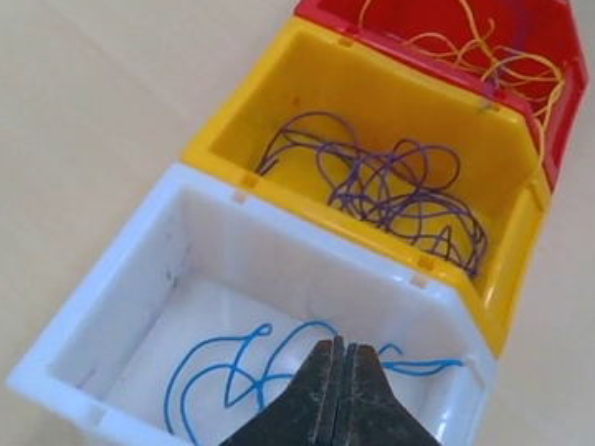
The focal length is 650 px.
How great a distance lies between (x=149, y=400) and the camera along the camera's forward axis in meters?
0.317

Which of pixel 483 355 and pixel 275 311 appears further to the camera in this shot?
pixel 275 311

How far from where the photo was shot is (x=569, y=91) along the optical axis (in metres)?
0.408

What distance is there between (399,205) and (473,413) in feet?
0.461

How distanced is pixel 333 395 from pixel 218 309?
0.246 m

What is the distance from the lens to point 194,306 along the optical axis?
0.346m

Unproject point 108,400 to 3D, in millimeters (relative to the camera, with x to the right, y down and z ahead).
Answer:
(-90, 86, 315)

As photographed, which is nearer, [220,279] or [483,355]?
[483,355]

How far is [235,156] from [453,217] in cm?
13.8

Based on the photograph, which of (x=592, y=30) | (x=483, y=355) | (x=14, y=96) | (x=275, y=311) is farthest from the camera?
(x=592, y=30)

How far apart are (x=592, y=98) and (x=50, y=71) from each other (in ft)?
1.248

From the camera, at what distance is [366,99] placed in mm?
376

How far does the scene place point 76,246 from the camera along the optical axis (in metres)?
0.364

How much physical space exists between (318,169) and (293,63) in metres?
0.065

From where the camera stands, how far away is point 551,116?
1.280 ft

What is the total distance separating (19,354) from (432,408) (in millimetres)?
204

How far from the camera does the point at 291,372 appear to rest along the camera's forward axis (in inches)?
13.03

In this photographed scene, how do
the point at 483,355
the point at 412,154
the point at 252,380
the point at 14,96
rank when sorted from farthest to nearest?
the point at 14,96
the point at 412,154
the point at 252,380
the point at 483,355

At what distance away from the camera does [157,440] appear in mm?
237

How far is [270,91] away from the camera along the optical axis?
359mm

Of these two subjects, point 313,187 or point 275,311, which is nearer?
point 275,311

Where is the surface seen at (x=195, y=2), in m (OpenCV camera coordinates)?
(-0.070, -0.154, 0.483)

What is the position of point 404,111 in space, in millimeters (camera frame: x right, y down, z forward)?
(61, -63, 370)
